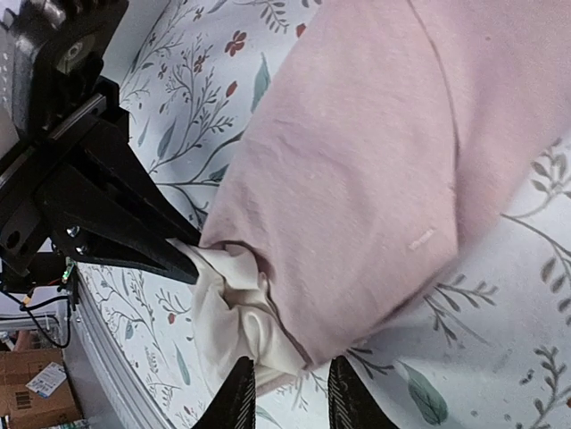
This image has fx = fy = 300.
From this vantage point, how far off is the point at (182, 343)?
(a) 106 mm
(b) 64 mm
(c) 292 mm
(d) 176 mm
(d)
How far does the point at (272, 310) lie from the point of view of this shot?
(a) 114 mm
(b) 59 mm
(a)
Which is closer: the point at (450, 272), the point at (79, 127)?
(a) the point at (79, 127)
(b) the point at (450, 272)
(b)
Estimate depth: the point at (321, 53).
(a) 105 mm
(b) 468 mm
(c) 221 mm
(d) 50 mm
(a)
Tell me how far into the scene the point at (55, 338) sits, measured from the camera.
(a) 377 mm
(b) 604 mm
(b)
